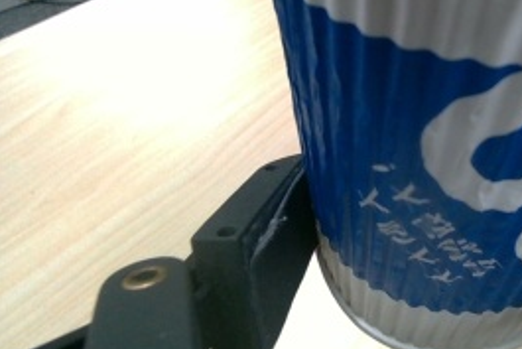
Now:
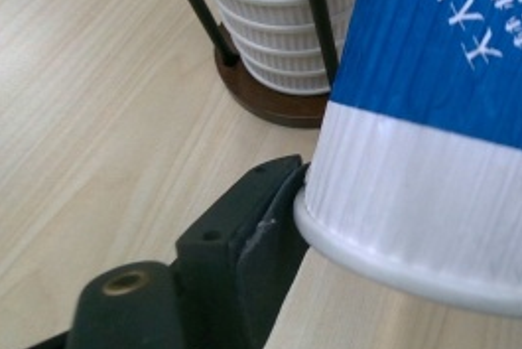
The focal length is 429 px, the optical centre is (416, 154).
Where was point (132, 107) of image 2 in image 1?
hidden
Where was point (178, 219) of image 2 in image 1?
hidden
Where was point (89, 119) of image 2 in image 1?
hidden
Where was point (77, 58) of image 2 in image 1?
hidden
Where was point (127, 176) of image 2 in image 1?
hidden
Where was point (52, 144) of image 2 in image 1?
hidden
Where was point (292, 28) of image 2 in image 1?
hidden
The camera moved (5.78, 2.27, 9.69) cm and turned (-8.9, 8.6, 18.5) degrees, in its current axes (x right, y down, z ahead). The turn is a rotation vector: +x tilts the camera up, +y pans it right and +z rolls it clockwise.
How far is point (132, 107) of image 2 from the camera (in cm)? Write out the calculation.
Same point in image 1: hidden, so can't triangulate
Estimated depth ≈ 22.2 cm
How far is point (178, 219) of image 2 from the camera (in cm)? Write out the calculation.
Same point in image 1: hidden, so can't triangulate
Estimated depth ≈ 19.7 cm
